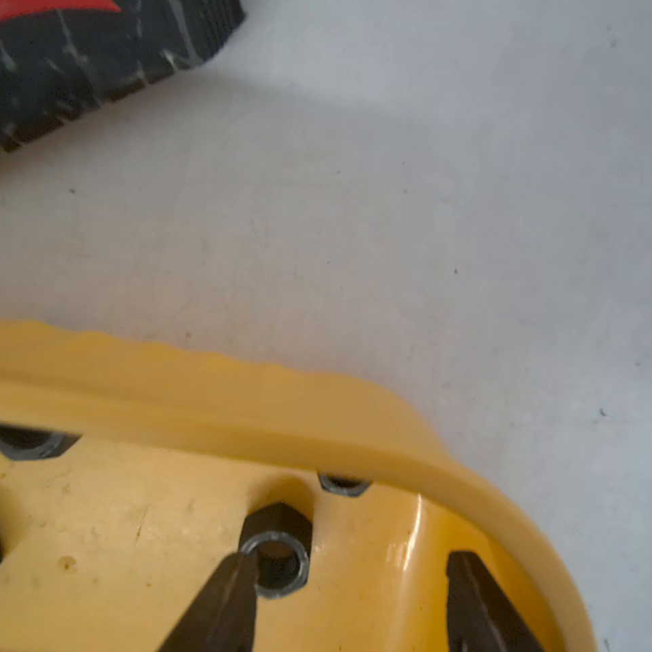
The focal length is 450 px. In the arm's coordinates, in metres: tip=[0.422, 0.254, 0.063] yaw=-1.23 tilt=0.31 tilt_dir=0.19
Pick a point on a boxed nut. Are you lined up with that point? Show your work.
Boxed nut: pixel (278, 556)
Where the gripper would land: (349, 488)
Offset right in the image: about -0.020 m
Offset up in the image: about -0.020 m
Image right, in the arm's axes = (cos(yaw), sin(yaw)) = (cos(-1.23), sin(-1.23)) = (0.334, -0.942)
Image up, in the arm's axes = (-sin(yaw), cos(yaw)) = (0.942, 0.334)
Move = offset right * image right + offset up * image up = -0.020 * (0.334, -0.942) + (-0.020) * (0.942, 0.334) = (-0.026, 0.012) m
Goal = tip + move = (0.422, 0.254) + (-0.026, 0.012) = (0.396, 0.266) m
Distance to move = sqrt((-0.026)^2 + 0.012^2) = 0.029 m
Lined up (within 0.02 m)? 0.029 >= 0.02, so no
